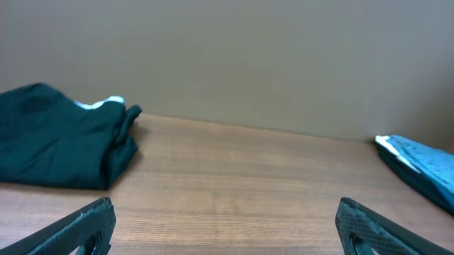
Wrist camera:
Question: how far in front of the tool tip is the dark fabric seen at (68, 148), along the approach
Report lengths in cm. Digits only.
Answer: 22.3

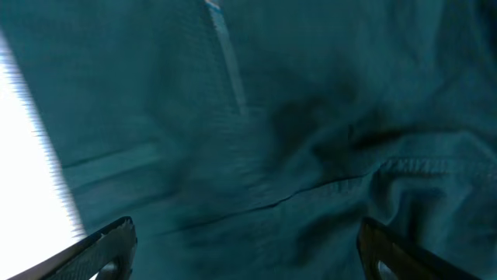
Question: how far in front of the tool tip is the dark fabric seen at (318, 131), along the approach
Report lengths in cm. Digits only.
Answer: 8.0

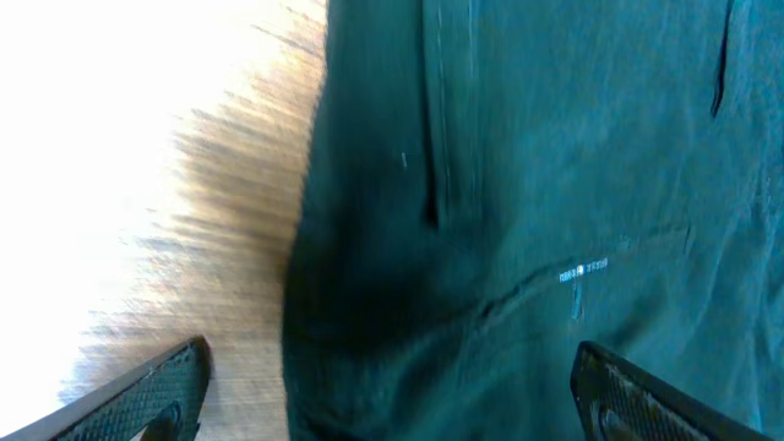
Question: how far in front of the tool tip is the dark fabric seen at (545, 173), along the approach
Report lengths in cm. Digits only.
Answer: 6.0

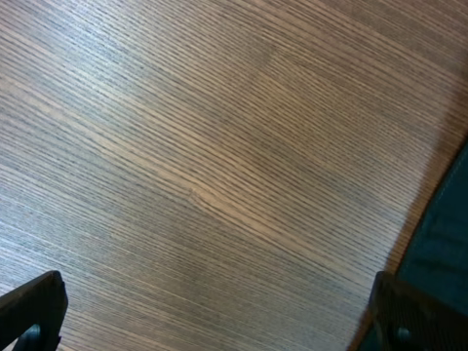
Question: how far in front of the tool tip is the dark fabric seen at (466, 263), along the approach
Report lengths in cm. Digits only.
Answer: 8.8

